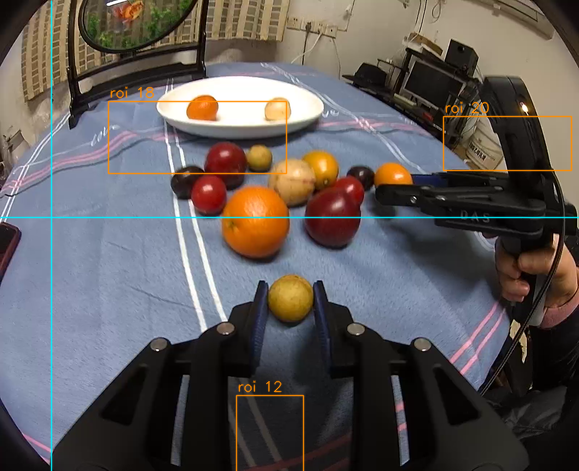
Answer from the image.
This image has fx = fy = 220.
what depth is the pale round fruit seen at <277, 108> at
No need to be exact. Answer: approx. 27 cm
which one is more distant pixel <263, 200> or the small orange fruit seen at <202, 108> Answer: the small orange fruit seen at <202, 108>
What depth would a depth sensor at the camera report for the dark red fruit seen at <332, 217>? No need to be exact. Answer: approx. 15 cm
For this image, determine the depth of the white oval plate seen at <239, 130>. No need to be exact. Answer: approx. 22 cm
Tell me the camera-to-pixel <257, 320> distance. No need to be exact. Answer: approx. 8 cm
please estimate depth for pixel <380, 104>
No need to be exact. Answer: approx. 48 cm
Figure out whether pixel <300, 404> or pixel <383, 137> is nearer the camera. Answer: pixel <300, 404>
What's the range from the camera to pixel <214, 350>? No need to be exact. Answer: approx. 6 cm
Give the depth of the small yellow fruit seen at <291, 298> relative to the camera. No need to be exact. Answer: approx. 11 cm
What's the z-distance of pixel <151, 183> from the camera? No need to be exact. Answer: approx. 18 cm
